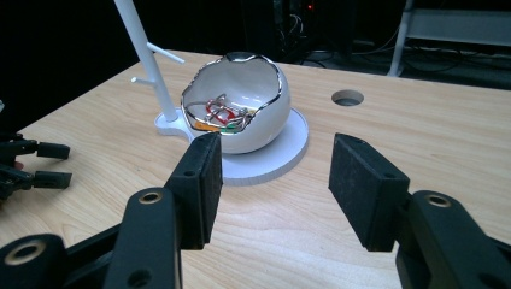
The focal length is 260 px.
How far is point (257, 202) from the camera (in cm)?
30.1
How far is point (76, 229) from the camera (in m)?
0.315
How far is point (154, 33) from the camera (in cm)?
137.5
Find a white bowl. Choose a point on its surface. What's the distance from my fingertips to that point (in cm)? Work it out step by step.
Where the fingertips would meet: pixel (275, 159), depth ≈ 11.2 cm
White bowl: pixel (235, 98), depth ≈ 38.0 cm
Ahead = object depth - fingertip depth = 38.0 - 11.2 = 26.8 cm
Right of the fingertips ≈ -3.7 cm
Down from the fingertips ≈ -7.3 cm
Straight-line distance = √(ahead² + right² + down²) = √(26.8² + (-3.7)² + (-7.3)²) = 28.0 cm
